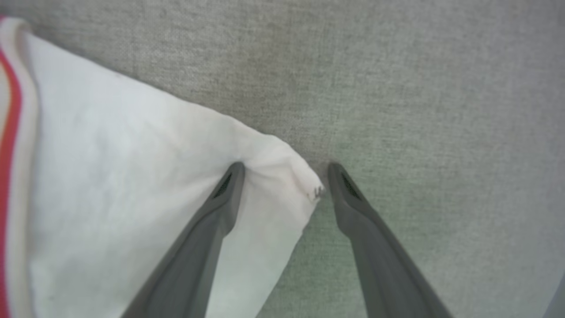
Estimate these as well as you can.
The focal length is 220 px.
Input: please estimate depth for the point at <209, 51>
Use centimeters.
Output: roughly 9.8 centimeters
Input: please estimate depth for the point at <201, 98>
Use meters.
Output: roughly 0.102 meters
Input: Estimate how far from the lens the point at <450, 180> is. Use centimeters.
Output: roughly 12.1 centimeters
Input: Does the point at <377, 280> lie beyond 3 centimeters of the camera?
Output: yep
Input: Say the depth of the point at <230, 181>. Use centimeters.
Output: roughly 9.4 centimeters
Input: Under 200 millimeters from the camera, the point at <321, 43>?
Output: yep
